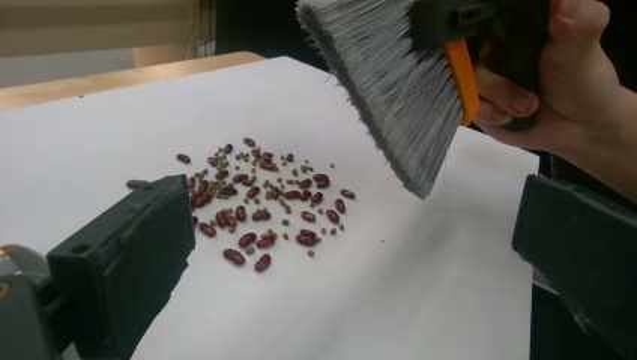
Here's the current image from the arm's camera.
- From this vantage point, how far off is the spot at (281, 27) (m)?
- That's 1.178 m.
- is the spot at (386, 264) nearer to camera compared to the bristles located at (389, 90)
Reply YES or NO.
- NO.
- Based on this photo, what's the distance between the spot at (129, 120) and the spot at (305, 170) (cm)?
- The distance is about 20.3 cm.
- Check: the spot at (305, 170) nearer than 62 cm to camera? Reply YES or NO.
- YES.
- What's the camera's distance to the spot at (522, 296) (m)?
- Looks like 0.259 m.
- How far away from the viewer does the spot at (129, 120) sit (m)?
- 0.358 m from the camera.
